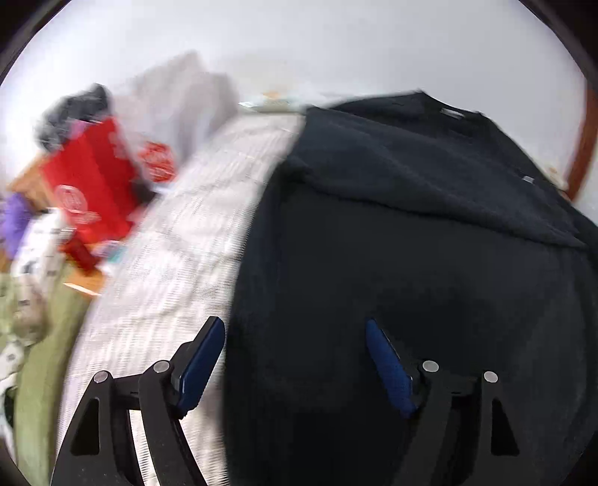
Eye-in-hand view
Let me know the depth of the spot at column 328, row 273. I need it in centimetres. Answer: 13.4 centimetres
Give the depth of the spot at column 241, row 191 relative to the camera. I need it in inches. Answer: 7.7 inches
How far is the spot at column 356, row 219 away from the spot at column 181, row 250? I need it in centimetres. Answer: 12.9 centimetres
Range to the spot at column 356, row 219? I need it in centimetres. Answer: 15.9 centimetres
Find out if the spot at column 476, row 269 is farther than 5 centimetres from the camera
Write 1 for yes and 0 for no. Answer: 1
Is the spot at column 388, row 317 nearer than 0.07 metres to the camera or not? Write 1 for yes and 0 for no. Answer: 0
